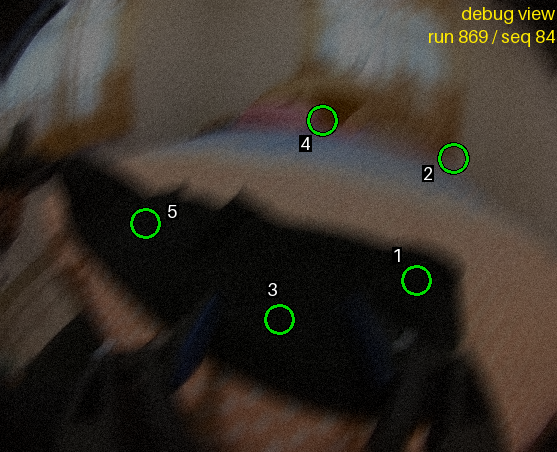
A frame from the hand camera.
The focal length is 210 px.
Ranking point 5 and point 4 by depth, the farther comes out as point 4.
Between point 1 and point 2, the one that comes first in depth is point 1.
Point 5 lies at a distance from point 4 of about 1.78 m.
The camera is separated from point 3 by 0.12 m.
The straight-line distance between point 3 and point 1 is 0.09 m.
